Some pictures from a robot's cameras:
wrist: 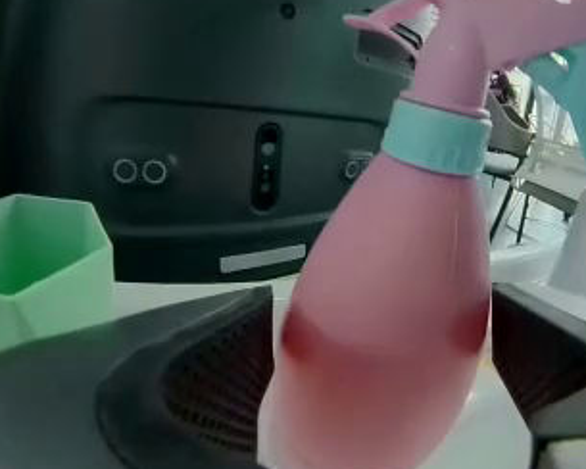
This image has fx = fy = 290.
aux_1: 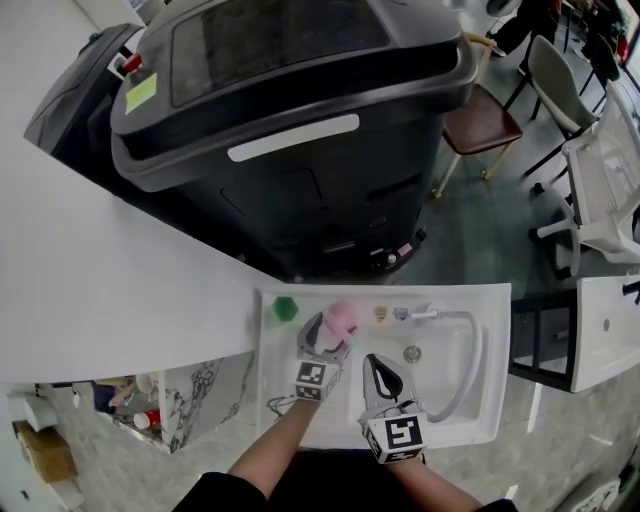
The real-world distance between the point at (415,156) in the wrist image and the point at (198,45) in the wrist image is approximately 244 mm.
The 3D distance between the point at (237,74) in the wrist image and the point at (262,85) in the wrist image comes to 26 mm.
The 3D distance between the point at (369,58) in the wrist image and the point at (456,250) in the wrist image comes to 308 mm.
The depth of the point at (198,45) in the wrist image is 222 mm.
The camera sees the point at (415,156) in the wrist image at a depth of 60 mm.
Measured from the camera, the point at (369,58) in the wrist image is 286 mm away.
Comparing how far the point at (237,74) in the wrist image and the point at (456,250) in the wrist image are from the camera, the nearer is the point at (456,250) in the wrist image.
